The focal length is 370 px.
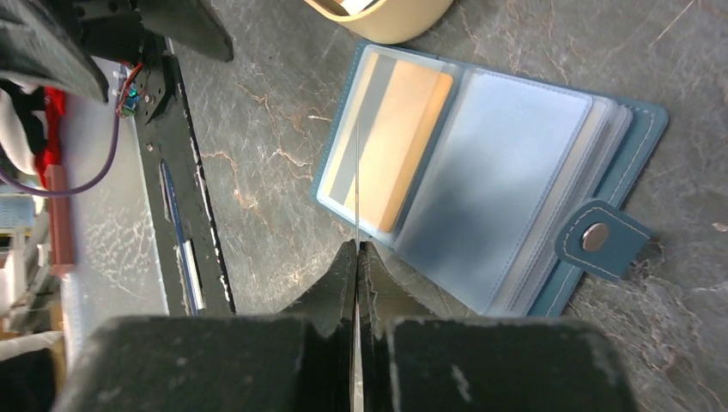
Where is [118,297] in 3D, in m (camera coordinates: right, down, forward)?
(-0.328, 0.121, 0.494)

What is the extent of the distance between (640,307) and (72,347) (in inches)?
32.33

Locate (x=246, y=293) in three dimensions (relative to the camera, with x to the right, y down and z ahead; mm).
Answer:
(-94, 70, 301)

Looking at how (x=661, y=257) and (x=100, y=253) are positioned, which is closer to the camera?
(x=661, y=257)

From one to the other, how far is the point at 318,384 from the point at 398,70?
17.6 cm

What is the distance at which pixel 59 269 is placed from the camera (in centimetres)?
63.7

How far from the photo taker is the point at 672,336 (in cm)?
12.9

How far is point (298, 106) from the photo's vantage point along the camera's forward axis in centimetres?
26.3

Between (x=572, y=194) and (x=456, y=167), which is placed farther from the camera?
(x=456, y=167)

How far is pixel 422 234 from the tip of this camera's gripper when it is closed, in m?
0.04

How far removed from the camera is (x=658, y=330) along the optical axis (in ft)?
0.43

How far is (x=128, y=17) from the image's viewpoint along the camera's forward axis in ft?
1.31

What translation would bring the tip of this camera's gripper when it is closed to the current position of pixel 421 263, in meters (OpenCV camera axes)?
(0.030, 0.011, 0.030)

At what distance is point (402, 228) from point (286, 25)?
186 millimetres

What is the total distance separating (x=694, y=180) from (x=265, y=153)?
0.822ft

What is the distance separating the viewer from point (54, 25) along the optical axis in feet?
0.48

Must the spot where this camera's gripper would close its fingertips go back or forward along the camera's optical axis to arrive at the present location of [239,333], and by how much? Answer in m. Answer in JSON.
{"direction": "back", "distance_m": 0.117}

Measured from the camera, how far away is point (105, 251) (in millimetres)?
533

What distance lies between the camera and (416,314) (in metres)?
0.07

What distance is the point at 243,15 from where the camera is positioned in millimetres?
312

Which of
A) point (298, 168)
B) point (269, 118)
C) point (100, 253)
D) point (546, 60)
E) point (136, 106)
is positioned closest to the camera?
point (546, 60)

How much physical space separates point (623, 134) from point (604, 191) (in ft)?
0.07

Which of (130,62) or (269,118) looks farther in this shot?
(130,62)

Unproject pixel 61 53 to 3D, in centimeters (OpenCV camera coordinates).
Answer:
(-12.1, -6.2, 14.8)

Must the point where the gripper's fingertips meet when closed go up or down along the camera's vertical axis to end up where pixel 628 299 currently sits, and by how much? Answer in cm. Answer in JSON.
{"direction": "down", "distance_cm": 1.8}

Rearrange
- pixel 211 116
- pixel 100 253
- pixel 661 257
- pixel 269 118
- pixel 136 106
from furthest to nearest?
pixel 100 253 > pixel 136 106 > pixel 211 116 > pixel 269 118 > pixel 661 257

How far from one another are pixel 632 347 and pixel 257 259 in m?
0.24
